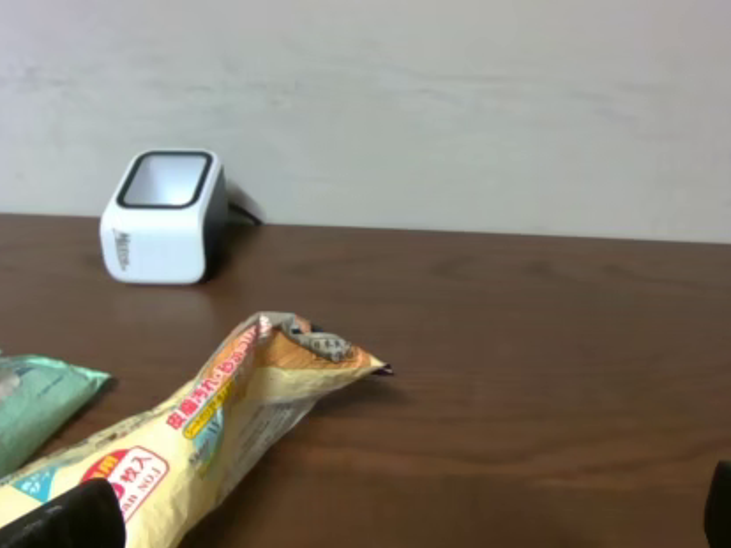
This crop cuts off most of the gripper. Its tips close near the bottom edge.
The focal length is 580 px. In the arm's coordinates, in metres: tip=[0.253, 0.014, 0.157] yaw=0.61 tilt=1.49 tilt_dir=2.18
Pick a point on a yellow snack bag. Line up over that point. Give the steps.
Yellow snack bag: at (173, 456)
Where the gripper would land: below the picture
Error right in the picture ≈ -0.094 m
Error up in the picture ≈ 0.111 m
Picture right, in the arm's axes = (cos(yaw), sin(yaw)) = (cos(0.61), sin(0.61)) = (0.820, 0.573)
Picture up, in the arm's axes = (-sin(yaw), cos(yaw)) = (-0.573, 0.820)
Move = error right × picture right + error up × picture up = -0.094 × (0.820, 0.573) + 0.111 × (-0.573, 0.820) = (-0.141, 0.037) m
Goal = tip + move = (0.253, 0.014) + (-0.141, 0.037) = (0.112, 0.051) m
Distance to move = √((-0.141)² + 0.037²) = 0.146 m
Lined up before the move (within 0.02 m)? 0.146 ≥ 0.02, so no
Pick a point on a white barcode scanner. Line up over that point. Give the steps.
White barcode scanner: at (166, 209)
Where the gripper would land: below the picture
Error right in the picture ≈ -0.198 m
Error up in the picture ≈ 0.394 m
Picture right, in the arm's axes = (cos(yaw), sin(yaw)) = (cos(0.61), sin(0.61)) = (0.820, 0.573)
Picture up, in the arm's axes = (-sin(yaw), cos(yaw)) = (-0.573, 0.820)
Move = error right × picture right + error up × picture up = -0.198 × (0.820, 0.573) + 0.394 × (-0.573, 0.820) = (-0.388, 0.210) m
Goal = tip + move = (0.253, 0.014) + (-0.388, 0.210) = (-0.135, 0.224) m
Distance to move = √((-0.388)² + 0.210²) = 0.441 m
Lined up before the move (within 0.02 m)? 0.441 ≥ 0.02, so no
